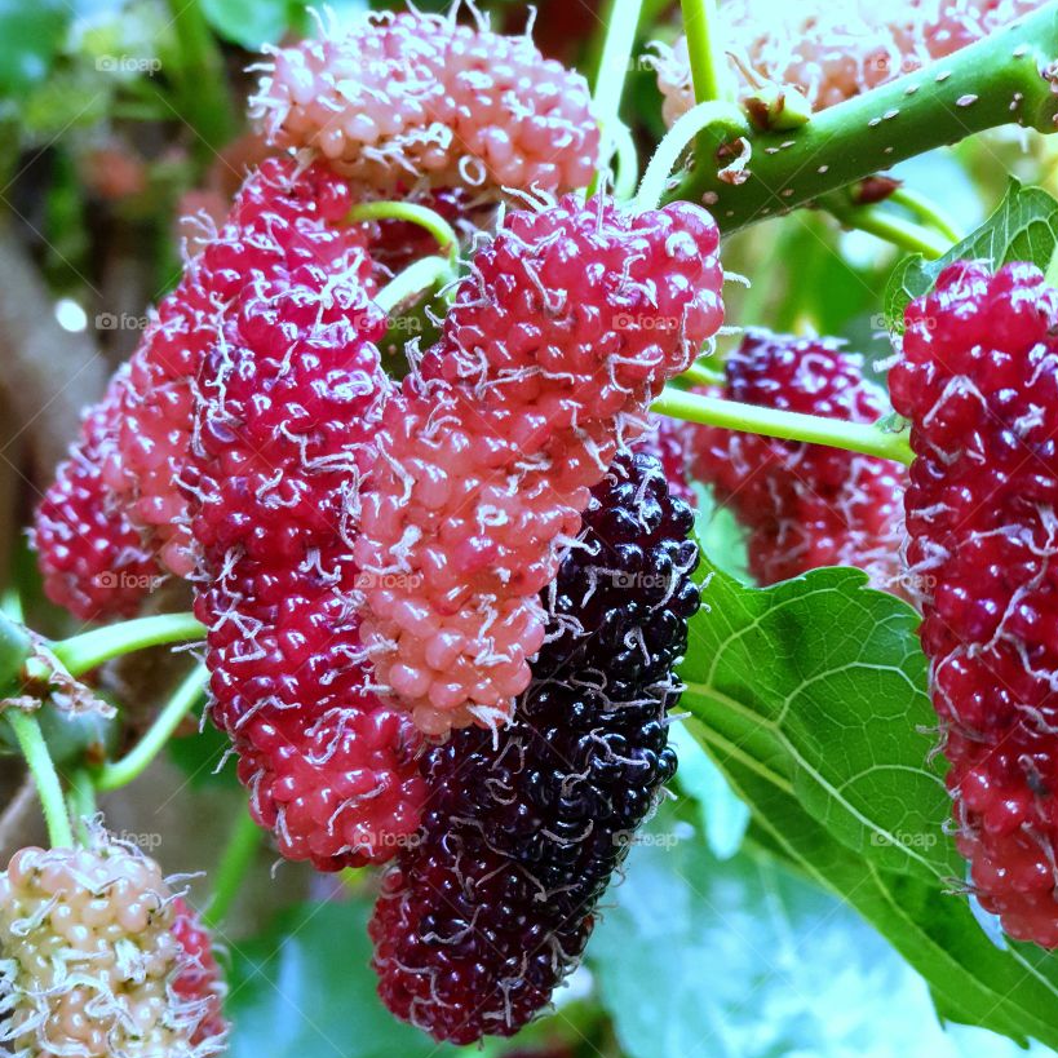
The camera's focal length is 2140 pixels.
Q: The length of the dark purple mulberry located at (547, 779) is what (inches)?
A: 1.3 inches
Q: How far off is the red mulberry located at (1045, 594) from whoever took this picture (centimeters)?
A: 11.3 centimeters
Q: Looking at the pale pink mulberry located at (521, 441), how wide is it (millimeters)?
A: 11 millimeters
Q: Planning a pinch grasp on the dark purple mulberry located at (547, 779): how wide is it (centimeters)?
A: 1.2 centimeters
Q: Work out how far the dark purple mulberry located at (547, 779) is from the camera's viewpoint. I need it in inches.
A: 4.8 inches
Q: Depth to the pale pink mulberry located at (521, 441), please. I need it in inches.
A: 4.3 inches
